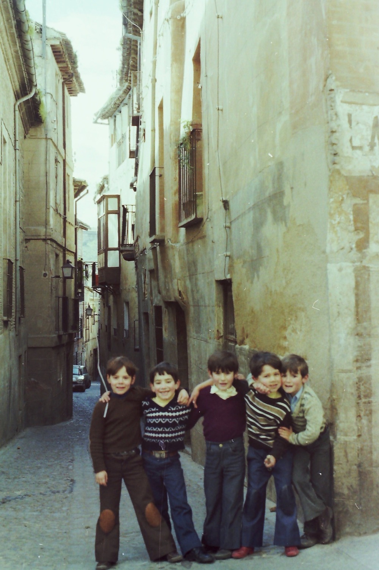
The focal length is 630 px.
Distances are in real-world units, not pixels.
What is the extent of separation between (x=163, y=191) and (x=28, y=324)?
817 centimetres

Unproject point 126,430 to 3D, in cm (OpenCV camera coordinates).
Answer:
(-44, 102, 446)

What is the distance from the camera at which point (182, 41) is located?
11.3m

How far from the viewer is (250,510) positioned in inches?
175

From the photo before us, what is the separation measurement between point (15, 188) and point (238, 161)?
9.20 meters

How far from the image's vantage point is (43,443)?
47.4ft

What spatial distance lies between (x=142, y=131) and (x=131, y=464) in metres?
12.7

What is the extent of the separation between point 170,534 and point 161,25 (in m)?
10.6

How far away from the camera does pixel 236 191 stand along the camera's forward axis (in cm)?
716

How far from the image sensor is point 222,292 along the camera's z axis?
27.2ft

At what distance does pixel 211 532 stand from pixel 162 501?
16.2 inches

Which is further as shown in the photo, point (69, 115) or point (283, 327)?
point (69, 115)

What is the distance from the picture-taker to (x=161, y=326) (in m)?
14.0

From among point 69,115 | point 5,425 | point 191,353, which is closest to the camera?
point 191,353

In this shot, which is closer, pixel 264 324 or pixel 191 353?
pixel 264 324

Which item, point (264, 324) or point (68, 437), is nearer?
point (264, 324)

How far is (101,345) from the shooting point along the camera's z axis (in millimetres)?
31922

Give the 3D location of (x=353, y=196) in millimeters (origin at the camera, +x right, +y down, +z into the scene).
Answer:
(1208, -651, 4648)

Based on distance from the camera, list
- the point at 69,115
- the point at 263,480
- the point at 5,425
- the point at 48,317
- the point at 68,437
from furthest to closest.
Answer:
the point at 69,115, the point at 48,317, the point at 68,437, the point at 5,425, the point at 263,480

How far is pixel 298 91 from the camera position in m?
5.14

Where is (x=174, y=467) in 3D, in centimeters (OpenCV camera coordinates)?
(-11, 130, 451)

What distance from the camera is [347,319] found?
15.1 feet

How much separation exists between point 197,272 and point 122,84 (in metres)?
15.9
